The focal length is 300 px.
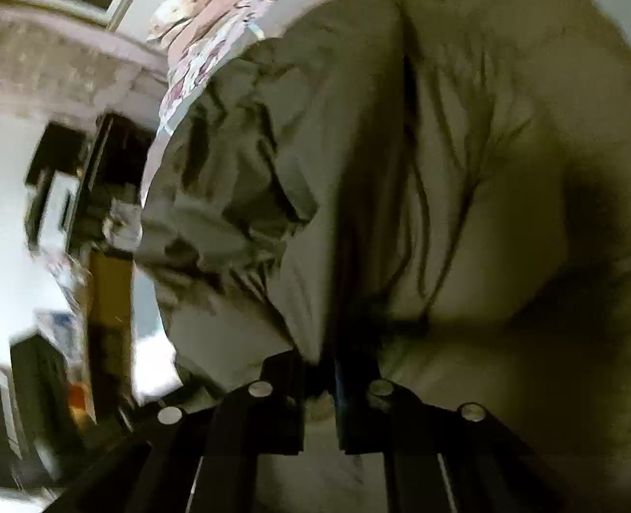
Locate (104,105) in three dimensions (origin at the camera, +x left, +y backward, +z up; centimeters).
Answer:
(120.1, -121.7, 85.1)

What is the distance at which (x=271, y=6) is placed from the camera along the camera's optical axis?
1.707 feet

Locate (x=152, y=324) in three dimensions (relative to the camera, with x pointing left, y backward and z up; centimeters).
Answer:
(35.9, -57.4, -14.9)

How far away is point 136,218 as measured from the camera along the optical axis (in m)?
1.452

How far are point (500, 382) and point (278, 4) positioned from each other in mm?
767

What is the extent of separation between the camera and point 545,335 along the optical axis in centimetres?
13.5

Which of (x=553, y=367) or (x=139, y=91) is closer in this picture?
(x=553, y=367)

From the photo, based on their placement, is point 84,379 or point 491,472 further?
point 84,379

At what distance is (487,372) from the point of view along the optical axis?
152 millimetres

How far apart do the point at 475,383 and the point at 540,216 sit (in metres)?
0.108

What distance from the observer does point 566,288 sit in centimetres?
13.3

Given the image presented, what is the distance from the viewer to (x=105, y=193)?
1349 mm

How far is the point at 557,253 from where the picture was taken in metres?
0.132

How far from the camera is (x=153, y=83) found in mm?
1232

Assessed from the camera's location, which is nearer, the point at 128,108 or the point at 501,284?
the point at 501,284

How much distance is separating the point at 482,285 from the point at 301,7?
1.893 ft

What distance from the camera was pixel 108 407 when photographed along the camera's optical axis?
3.542ft

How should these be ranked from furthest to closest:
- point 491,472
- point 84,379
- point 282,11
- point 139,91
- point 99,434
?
1. point 139,91
2. point 84,379
3. point 282,11
4. point 99,434
5. point 491,472

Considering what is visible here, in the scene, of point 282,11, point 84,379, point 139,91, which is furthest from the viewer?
point 139,91

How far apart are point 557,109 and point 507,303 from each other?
0.450 ft

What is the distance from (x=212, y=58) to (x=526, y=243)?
2.830 feet

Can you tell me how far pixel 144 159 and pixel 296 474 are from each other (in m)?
1.917

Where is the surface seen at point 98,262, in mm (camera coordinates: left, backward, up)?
(1054, -1175, -29)
